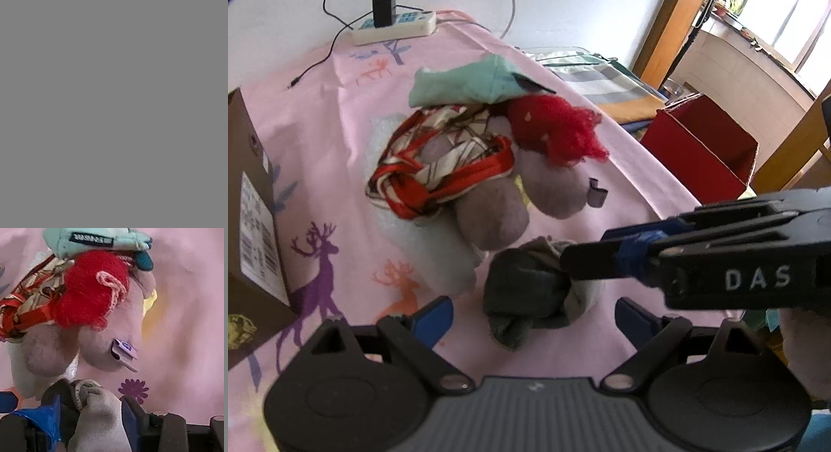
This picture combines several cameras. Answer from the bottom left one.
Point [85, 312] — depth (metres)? about 0.145 m
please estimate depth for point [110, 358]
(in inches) about 6.5 in
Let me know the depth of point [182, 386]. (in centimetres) about 21.4 cm
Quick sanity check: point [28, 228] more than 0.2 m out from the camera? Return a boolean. true
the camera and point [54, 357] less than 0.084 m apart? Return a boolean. false
